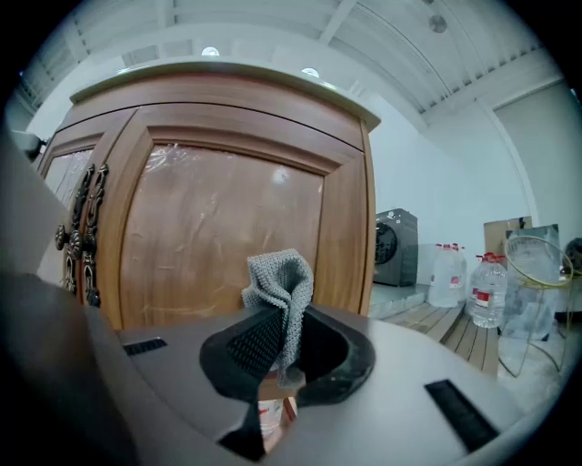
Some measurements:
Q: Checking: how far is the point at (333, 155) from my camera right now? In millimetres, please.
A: Approximately 129mm.
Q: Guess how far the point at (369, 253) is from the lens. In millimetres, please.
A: It's roughly 127mm from the lens.
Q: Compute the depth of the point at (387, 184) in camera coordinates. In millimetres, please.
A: 2134mm or so.
